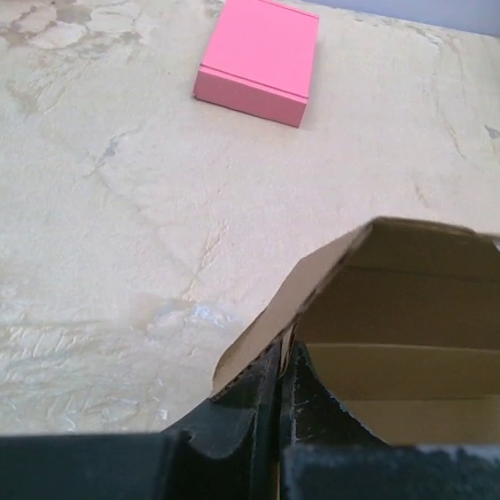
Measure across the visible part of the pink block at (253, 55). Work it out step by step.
True size: about 7.9 cm
Opposite edges: (210, 43), (311, 72)
Size in the image = sqrt((311 - 210)^2 + (72 - 43)^2) = 105 px
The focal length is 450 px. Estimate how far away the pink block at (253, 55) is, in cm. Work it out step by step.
Depth = focal length * true size / size in the image = 450 * 7.9 / 105 = 33.9 cm
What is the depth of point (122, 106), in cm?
30.9
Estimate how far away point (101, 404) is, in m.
0.206
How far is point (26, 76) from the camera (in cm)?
30.1
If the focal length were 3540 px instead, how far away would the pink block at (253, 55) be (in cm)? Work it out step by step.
Depth = focal length * true size / size in the image = 3540 * 7.9 / 105 = 266.3 cm
